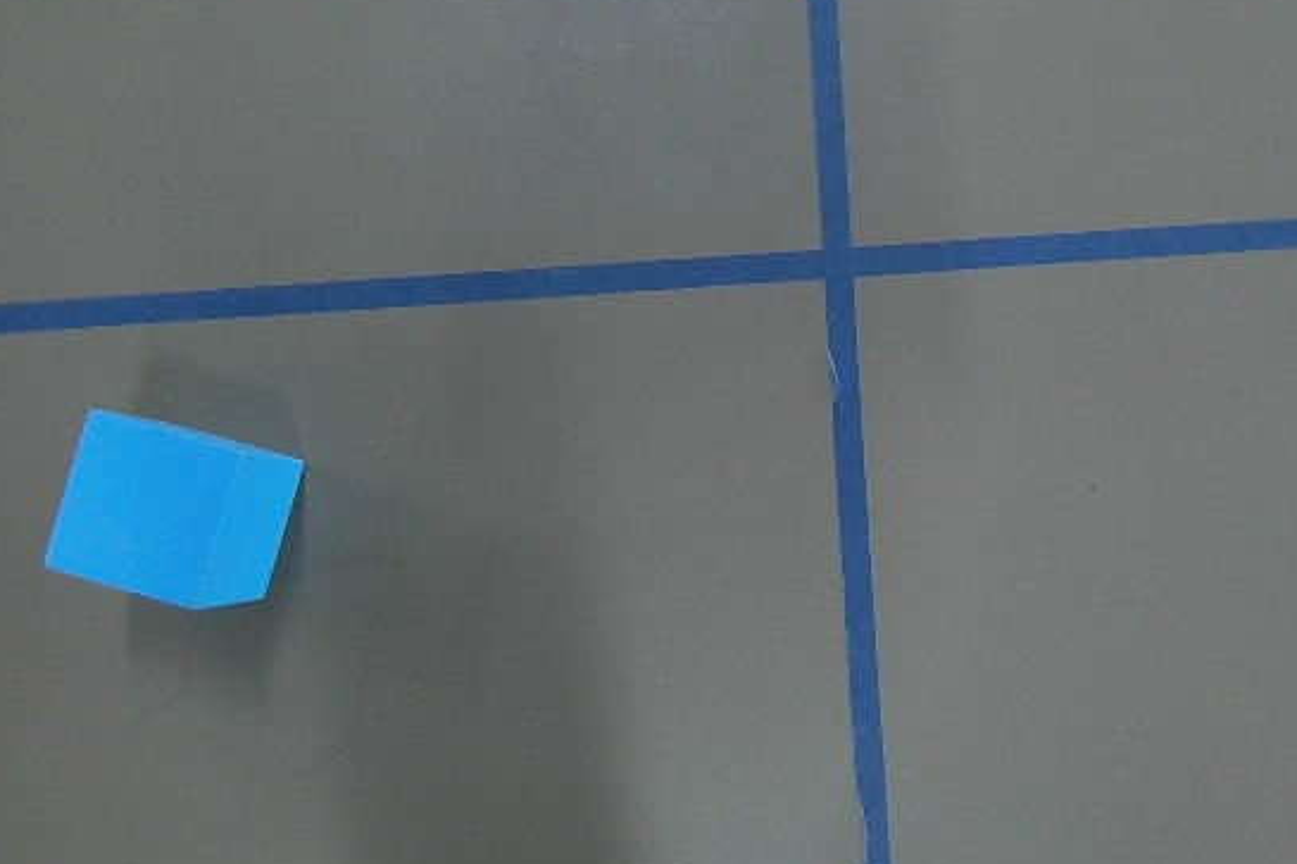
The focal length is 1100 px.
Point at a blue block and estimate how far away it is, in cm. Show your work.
Position in the image: (174, 515)
Opposite edges: (68, 485), (279, 543)
Apparent size = sqrt((279 - 68)**2 + (543 - 485)**2) = 219 px
Real size ~ 6.5 cm
Depth = focal length * real size / apparent size = 1100 * 6.5 / 219 = 32.6 cm
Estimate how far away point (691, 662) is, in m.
0.38
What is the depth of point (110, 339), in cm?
37.7
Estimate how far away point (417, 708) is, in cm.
37.5
